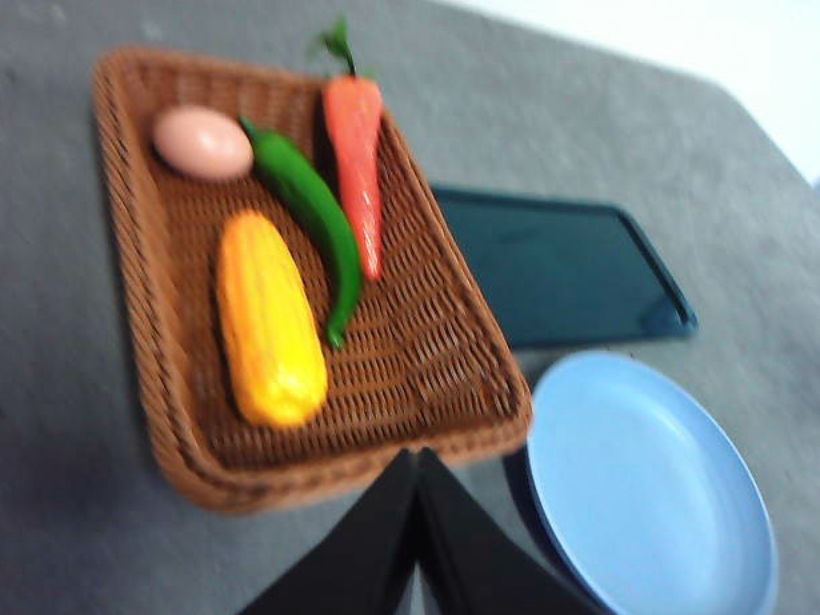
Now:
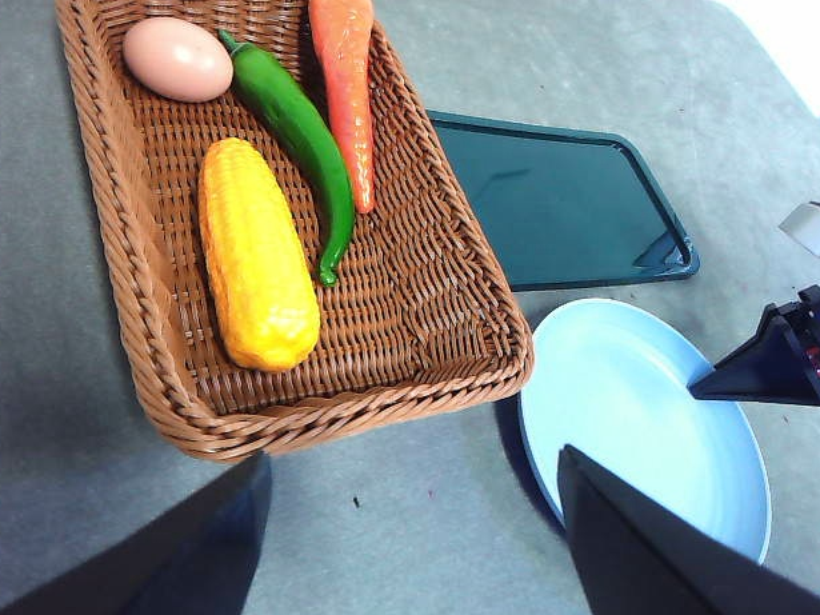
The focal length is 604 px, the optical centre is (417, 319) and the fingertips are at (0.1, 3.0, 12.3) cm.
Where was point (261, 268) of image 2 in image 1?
[273, 333]
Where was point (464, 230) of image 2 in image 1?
[465, 294]
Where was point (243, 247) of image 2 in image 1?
[257, 314]
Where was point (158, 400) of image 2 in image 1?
[172, 456]
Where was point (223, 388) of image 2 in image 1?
[233, 445]
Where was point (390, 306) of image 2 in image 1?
[394, 365]
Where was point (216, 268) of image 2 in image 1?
[231, 333]
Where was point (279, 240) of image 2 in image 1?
[290, 307]
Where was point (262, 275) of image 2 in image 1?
[273, 340]
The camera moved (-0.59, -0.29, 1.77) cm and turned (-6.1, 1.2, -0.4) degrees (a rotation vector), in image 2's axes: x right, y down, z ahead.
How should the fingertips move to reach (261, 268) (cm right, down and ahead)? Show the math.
In image 1: (273, 333)
Lens distortion: small
With the camera's turn undone = (273, 333) rotated by (6.1, -1.2, 0.4) degrees = (259, 267)
Parallax in x = 259 − 261 = -2 px, too small to triangulate
Depth ≈ 28.6 cm
Right of the camera = (x − centre x) × depth ÷ focal length = (261 − 417) × 28.6 ÷ 604 = -7.4 cm
Down from the camera = (y − centre y) × depth ÷ focal length = (268 − 319) × 28.6 ÷ 604 = -2.4 cm
Offset = (right, down, depth) − fingertips = (-7.4, -2.4, 28.6) − (0.1, 3.0, 12.3) = (-7.5, -5.4, 16.3) cm
Between the fingers? no
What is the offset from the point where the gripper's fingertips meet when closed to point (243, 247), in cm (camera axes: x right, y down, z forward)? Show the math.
In image 1: (257, 314)
Lens distortion: small
With the camera's turn undone = (257, 314) rotated by (6.1, -1.2, 0.4) degrees = (243, 248)
Parallax in y = 248 − 247 = 1 px, too small to triangulate
Depth ≈ 29.0 cm
Right of the camera = (x − centre x) × depth ÷ focal length = (243 − 417) × 29.0 ÷ 604 = -8.4 cm
Down from the camera = (y − centre y) × depth ÷ focal length = (247 − 319) × 29.0 ÷ 604 = -3.5 cm
Offset = (right, down, depth) − fingertips = (-8.4, -3.5, 29.0) − (0.1, 3.0, 12.3) = (-8.5, -6.5, 16.7) cm
Between the fingers? no
